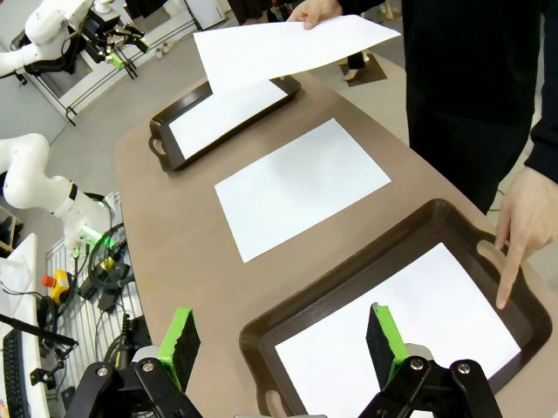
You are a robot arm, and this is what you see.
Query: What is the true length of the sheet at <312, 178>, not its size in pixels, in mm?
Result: approx. 294 mm
